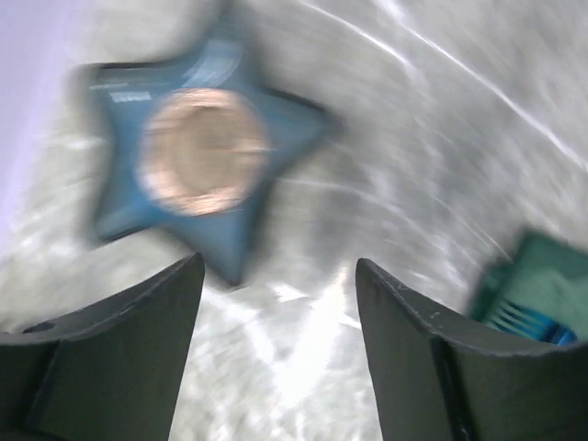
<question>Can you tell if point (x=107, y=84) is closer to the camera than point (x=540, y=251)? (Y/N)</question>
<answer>N</answer>
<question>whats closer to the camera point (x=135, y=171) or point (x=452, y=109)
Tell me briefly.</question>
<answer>Point (x=452, y=109) is closer.</answer>
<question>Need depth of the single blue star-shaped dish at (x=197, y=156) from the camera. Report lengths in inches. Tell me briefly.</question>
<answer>Roughly 11.8 in from the viewpoint.</answer>
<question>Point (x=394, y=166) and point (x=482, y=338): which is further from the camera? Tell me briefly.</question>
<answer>The more distant is point (x=394, y=166).</answer>
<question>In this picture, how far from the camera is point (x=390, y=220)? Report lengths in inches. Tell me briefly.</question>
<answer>Looks like 10.6 in.</answer>
